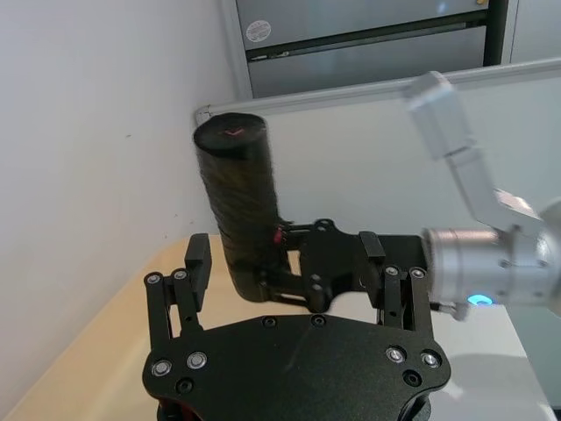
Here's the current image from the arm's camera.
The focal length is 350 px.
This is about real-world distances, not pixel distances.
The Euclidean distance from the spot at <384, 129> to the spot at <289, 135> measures 19.8 centimetres.
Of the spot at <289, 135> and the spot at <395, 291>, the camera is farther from the spot at <289, 135>.
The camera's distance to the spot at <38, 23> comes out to 36.5 centimetres.
